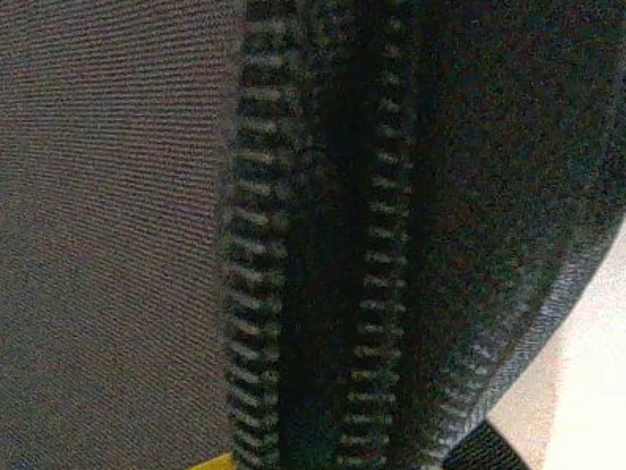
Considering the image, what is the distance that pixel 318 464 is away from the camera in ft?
0.24

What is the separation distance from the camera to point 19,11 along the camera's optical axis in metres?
0.18

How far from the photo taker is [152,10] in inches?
6.06

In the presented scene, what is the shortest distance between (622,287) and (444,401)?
2.25 inches

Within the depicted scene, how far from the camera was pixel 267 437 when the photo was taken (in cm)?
7.3

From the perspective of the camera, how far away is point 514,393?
137 millimetres

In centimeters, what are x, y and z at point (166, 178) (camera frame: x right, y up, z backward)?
(-3.9, 1.5, -16.5)

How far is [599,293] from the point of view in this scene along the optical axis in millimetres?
117

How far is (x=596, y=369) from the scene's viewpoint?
123mm

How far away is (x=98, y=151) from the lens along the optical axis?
6.99 inches

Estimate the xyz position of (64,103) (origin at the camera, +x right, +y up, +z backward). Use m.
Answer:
(-0.073, 0.038, -0.181)

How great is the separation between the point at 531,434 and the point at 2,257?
18.2cm

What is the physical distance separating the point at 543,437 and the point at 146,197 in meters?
0.12

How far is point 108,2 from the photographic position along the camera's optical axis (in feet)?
0.53

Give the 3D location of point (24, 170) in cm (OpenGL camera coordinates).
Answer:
(-9.3, 2.1, -19.9)
